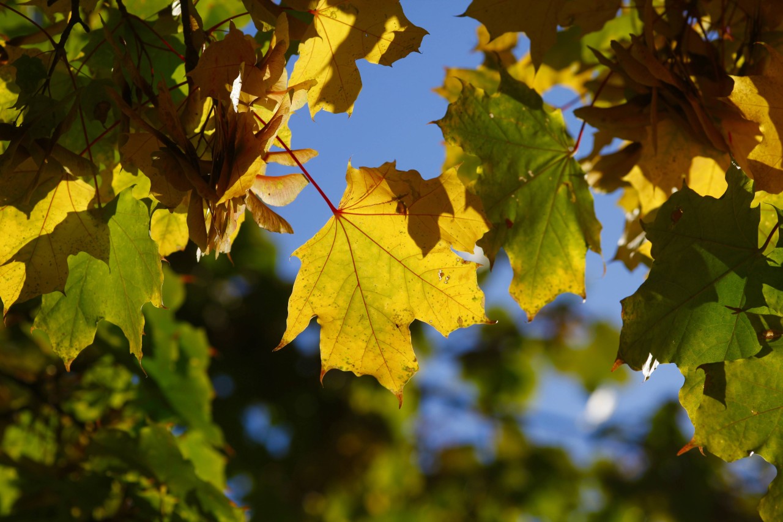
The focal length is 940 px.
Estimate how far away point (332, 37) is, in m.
0.428
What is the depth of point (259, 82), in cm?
37.6
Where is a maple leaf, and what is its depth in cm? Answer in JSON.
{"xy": [528, 190], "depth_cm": 50.6}
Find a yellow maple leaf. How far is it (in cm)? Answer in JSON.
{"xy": [388, 271], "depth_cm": 45.9}
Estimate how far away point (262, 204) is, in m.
0.406
